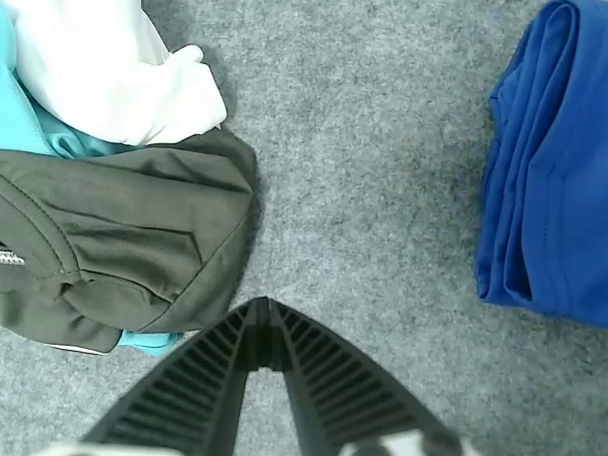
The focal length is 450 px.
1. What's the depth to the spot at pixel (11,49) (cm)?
20.5 cm
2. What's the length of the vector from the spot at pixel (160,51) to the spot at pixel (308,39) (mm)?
80 mm
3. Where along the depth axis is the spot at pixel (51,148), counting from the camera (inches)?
8.1 in
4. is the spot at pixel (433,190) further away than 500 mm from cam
no
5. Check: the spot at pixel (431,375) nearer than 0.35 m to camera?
yes
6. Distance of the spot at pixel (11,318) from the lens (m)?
0.232 m
